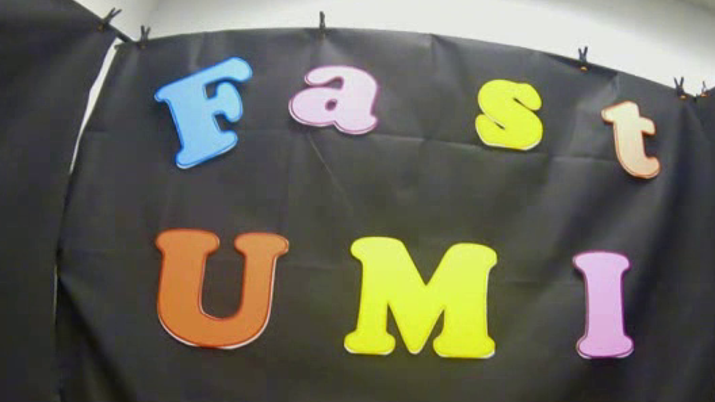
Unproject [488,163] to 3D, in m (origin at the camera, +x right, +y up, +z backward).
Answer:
(0.313, 0.116, -1.027)

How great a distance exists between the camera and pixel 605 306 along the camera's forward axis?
88.8 centimetres

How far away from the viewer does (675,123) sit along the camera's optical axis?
103.9 centimetres

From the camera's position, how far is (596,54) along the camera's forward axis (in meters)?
1.205

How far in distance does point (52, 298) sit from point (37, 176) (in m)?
0.322

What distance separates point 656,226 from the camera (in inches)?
36.37

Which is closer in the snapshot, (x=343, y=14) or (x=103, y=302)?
(x=103, y=302)

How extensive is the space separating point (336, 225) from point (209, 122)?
17.26 inches

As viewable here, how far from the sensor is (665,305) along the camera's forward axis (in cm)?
86.5

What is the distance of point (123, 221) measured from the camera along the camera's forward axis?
920 millimetres

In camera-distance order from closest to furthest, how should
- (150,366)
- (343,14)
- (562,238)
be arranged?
(150,366)
(562,238)
(343,14)

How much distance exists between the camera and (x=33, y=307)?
736mm

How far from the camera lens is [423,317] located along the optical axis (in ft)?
2.932

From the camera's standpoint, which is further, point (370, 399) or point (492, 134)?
point (492, 134)

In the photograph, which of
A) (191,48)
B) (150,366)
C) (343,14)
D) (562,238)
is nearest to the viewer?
(150,366)

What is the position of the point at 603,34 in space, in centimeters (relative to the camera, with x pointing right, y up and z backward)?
(81.2, 72.7, -124.0)

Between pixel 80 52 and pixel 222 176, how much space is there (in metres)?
0.603

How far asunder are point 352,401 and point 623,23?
1.656m

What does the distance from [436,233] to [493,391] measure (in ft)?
1.410

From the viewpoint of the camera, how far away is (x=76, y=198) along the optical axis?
92.4 centimetres

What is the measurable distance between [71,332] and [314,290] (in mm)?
597

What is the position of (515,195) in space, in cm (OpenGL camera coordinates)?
(37.6, 2.9, -100.3)
